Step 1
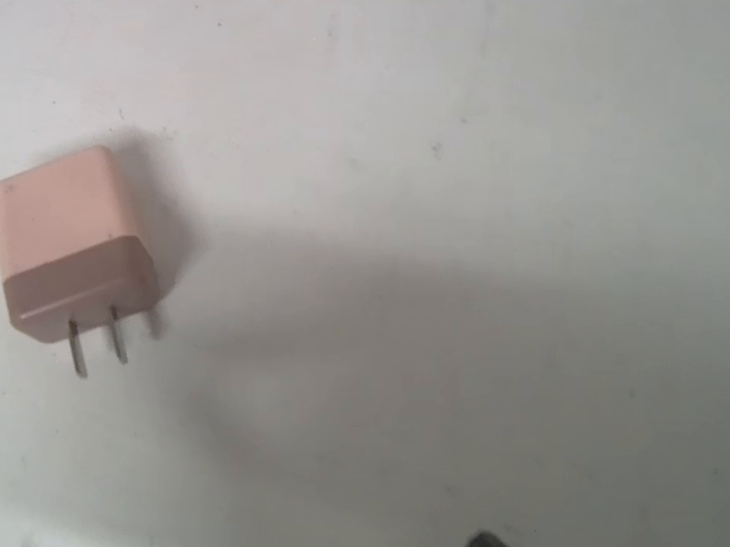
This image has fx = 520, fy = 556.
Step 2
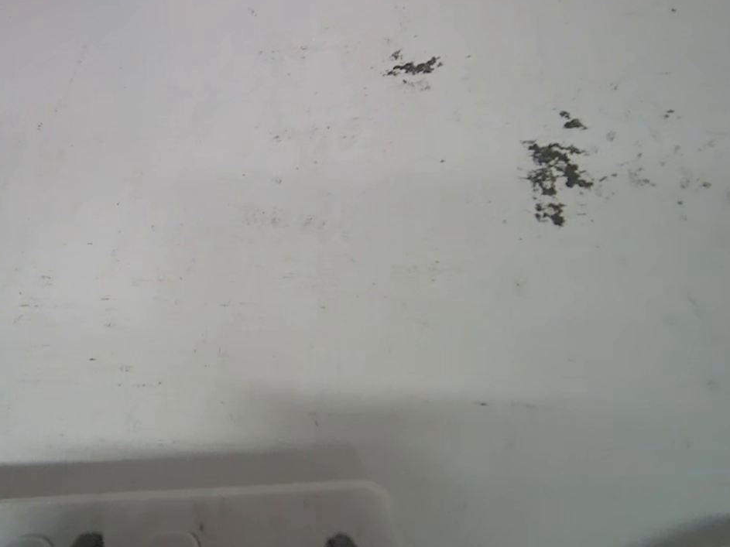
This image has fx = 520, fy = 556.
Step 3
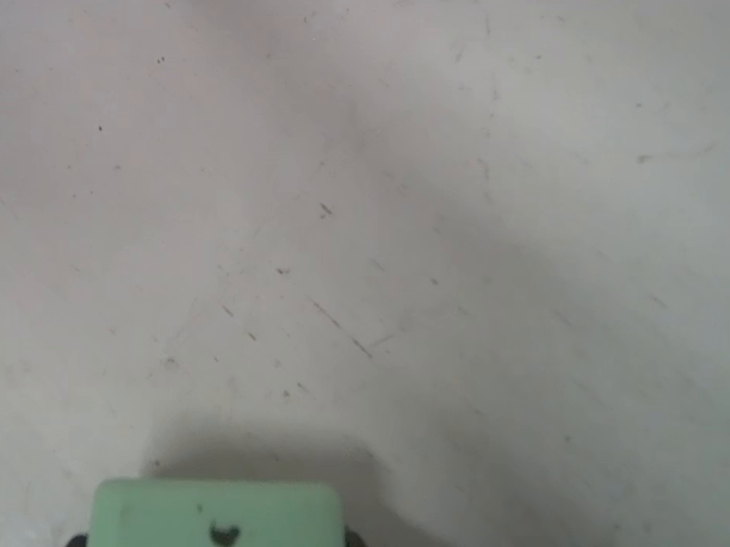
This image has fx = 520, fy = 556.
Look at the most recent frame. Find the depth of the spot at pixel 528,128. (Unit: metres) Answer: I'd estimate 0.150 m.
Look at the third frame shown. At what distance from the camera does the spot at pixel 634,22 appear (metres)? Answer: Its depth is about 0.169 m.
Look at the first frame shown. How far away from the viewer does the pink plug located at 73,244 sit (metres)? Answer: Maybe 0.130 m.
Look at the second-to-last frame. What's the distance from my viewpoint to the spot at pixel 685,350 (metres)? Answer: I'd say 0.218 m.
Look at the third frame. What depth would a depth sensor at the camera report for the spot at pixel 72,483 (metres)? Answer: The camera is 0.097 m from the spot at pixel 72,483.
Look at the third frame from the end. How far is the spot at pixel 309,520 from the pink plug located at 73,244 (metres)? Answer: Roughly 0.097 m in a straight line.
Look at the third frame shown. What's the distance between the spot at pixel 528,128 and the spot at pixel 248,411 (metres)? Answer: About 0.098 m.
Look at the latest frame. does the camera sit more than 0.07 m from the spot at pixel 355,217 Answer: yes
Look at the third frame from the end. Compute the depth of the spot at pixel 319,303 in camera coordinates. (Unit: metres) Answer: Estimated at 0.164 m.
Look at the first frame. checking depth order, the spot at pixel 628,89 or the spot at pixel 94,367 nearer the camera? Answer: That's the spot at pixel 94,367.
